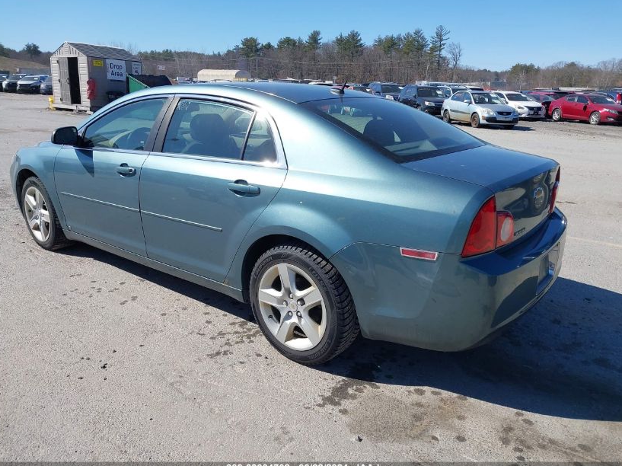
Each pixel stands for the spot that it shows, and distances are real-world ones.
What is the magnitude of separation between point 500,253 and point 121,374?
2298 millimetres

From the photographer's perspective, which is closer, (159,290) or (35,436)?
(35,436)

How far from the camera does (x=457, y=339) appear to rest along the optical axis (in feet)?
8.83

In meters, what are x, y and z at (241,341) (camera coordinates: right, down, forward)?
(-0.47, 0.74, 3.56)

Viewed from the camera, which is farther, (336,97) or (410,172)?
(336,97)

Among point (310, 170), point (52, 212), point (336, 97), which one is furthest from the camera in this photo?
point (52, 212)

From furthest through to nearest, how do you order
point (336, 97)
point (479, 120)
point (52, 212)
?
point (479, 120) → point (52, 212) → point (336, 97)

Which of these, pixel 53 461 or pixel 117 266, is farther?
pixel 117 266

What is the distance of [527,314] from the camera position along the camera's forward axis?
3.94 m

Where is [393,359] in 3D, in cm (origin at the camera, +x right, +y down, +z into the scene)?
(53, 82, 337)

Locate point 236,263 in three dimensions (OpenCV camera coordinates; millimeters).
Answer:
(-489, 202, 3408)

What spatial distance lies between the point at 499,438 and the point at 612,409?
761mm

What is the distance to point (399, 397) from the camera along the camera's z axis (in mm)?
2955

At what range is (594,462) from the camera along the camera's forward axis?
244cm

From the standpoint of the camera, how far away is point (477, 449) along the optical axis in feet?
8.30

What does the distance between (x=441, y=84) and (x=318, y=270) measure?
1401 inches

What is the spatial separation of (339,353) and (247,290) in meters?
0.77

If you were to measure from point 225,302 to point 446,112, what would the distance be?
21.7 m

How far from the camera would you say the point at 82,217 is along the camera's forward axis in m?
4.52

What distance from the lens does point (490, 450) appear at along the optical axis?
2.53m

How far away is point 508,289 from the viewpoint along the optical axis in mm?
2694

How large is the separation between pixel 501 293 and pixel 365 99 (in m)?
1.92

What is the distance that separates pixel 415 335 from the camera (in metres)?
2.78
